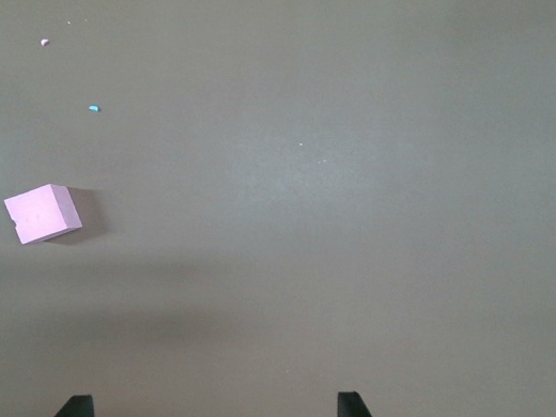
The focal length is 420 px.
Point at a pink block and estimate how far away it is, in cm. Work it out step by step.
Location: (43, 213)
Endpoints: (35, 190), (51, 237)
Apparent size = sqrt((51 - 35)**2 + (237 - 190)**2) = 50 px
Real size ~ 6.2 cm
Depth = focal length * real size / apparent size = 420 * 6.2 / 50 = 52.1 cm
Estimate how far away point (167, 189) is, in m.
0.58
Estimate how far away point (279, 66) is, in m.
0.57
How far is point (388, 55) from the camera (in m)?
0.57
